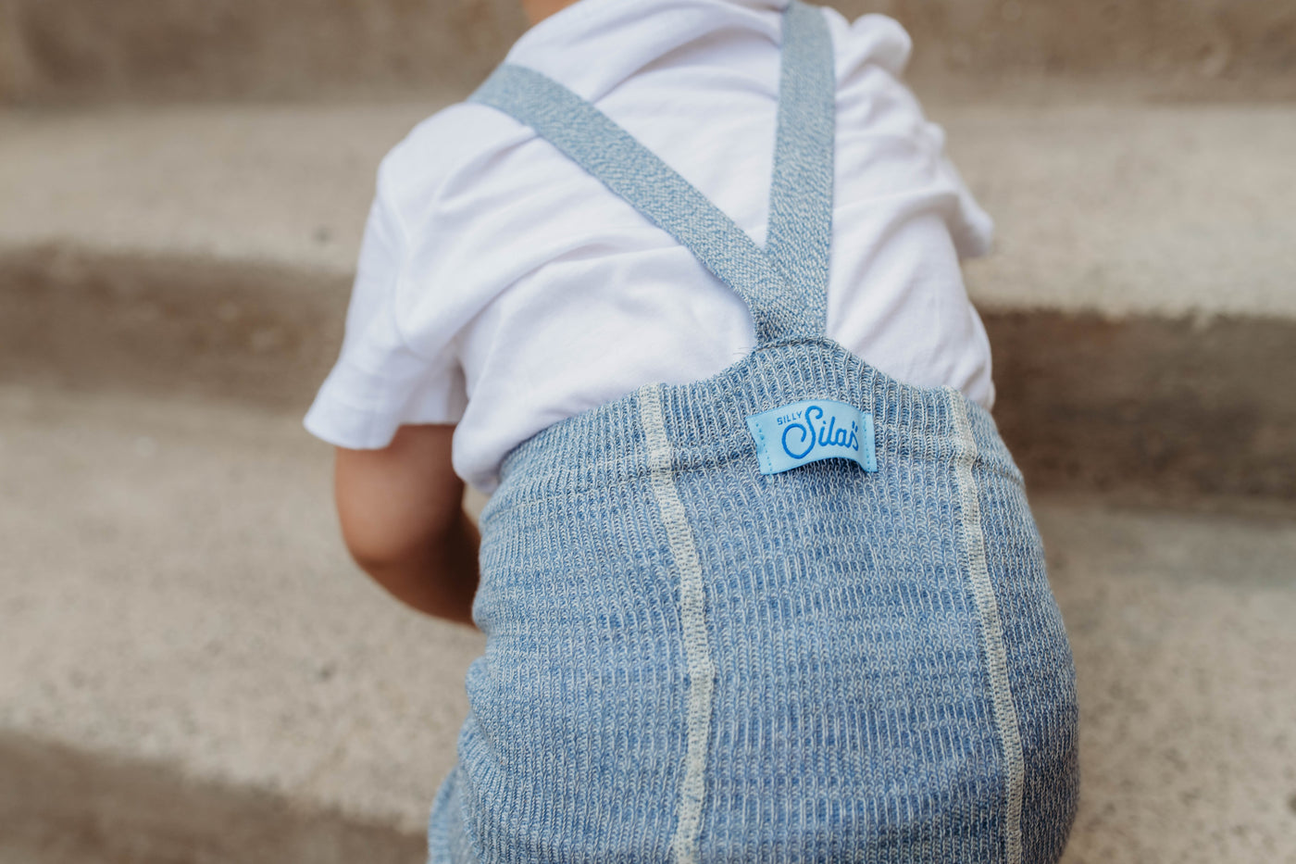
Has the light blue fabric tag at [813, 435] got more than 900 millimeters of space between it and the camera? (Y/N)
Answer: N
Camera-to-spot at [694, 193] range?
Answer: The camera is 520 millimeters from the spot at [694, 193].
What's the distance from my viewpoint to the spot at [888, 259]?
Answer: 531 millimeters or so.
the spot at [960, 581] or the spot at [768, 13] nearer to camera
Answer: Going with the spot at [960, 581].
